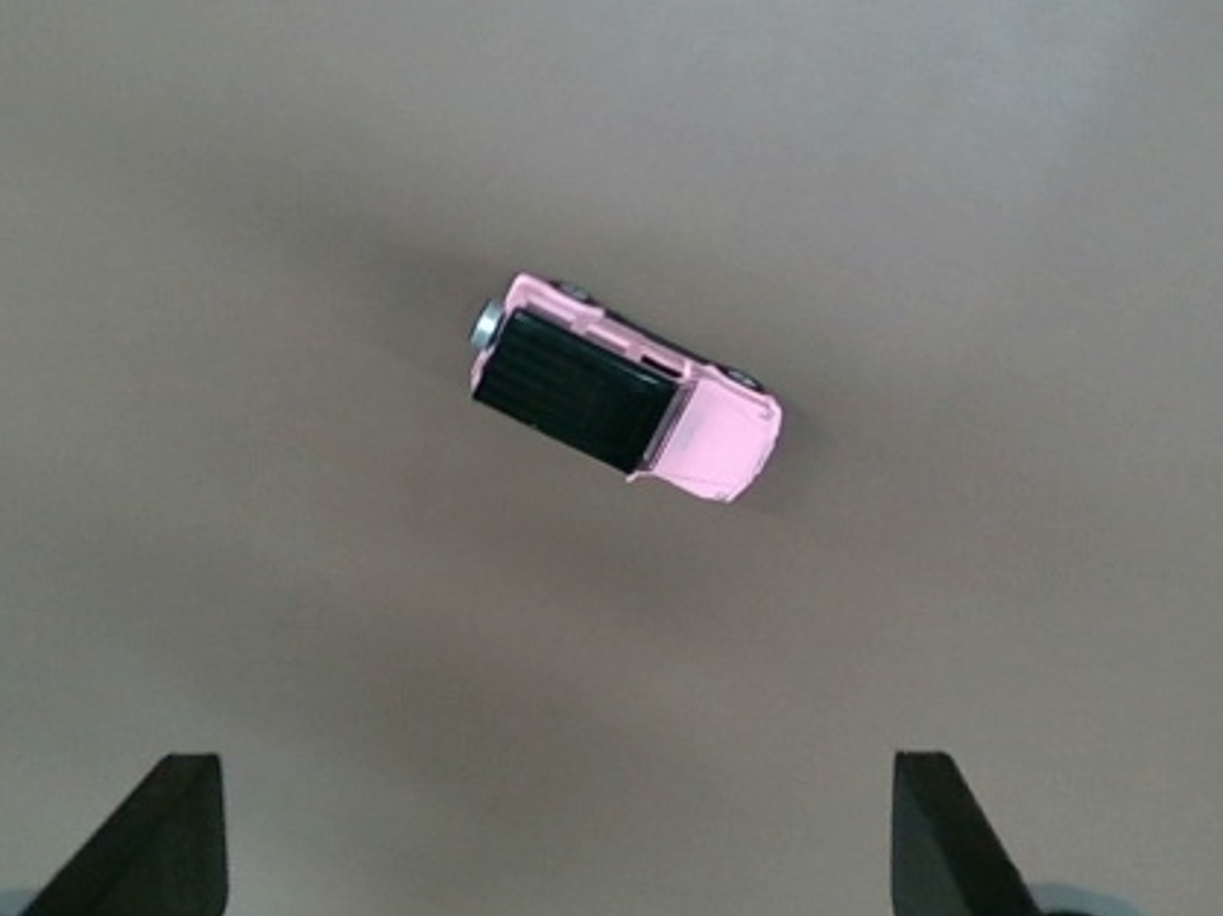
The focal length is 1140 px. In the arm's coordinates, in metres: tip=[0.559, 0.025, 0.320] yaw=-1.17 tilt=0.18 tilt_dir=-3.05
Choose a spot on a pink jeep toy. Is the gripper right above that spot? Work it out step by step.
Pink jeep toy: at (569, 364)
Where the gripper would land: (649, 291)
Gap right in the picture ≈ -0.030 m
Gap up in the picture ≈ -0.017 m
Picture right, in the arm's axes = (cos(yaw), sin(yaw)) = (cos(-1.17), sin(-1.17)) = (0.390, -0.921)
Picture up, in the arm's axes = (-sin(yaw), cos(yaw)) = (0.921, 0.390)
Move = gap right * picture right + gap up * picture up = -0.030 * (0.390, -0.921) + (-0.017) * (0.921, 0.390) = (-0.027, 0.021) m
Goal = tip + move = (0.559, 0.025) + (-0.027, 0.021) = (0.532, 0.046) m
Distance to move = sqrt((-0.027)^2 + 0.021^2) = 0.034 m
Lined up (within 0.02 m)? 0.034 >= 0.02, so no
